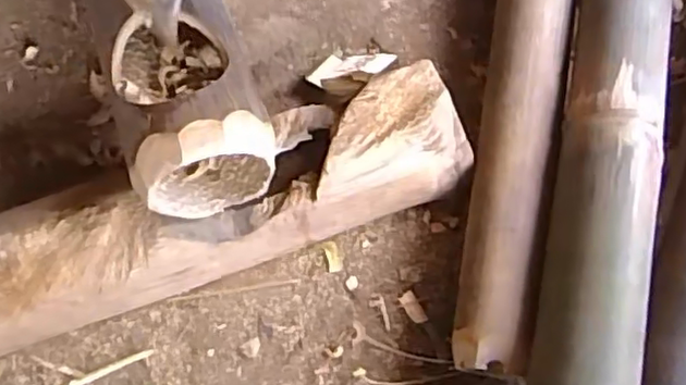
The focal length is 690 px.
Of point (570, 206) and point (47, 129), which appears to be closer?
point (570, 206)

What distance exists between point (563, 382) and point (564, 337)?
0.019 metres

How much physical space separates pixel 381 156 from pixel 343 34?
109 millimetres

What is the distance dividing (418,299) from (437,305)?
0.034 ft

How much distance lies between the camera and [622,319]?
0.985 ft

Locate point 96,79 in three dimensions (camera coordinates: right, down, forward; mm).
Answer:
(-143, -65, 403)

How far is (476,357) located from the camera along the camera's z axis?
323 millimetres

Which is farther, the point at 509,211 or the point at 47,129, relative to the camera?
the point at 47,129

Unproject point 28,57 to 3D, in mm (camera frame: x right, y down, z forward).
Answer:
(-187, -81, 414)

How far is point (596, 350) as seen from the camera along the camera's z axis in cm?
29.5

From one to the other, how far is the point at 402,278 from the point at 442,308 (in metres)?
0.027

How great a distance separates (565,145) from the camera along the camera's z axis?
34.2 centimetres

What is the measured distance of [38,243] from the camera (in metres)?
0.336

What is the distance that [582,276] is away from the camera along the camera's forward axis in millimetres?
306

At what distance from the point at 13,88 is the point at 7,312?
14.3 centimetres

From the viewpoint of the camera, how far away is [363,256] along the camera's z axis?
376 mm

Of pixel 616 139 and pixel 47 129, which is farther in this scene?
pixel 47 129

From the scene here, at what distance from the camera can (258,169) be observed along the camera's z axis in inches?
13.32

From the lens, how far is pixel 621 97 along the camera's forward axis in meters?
0.330

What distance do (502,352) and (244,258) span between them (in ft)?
0.453

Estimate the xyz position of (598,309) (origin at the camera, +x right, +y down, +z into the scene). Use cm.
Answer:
(11.3, 5.2, 30.0)
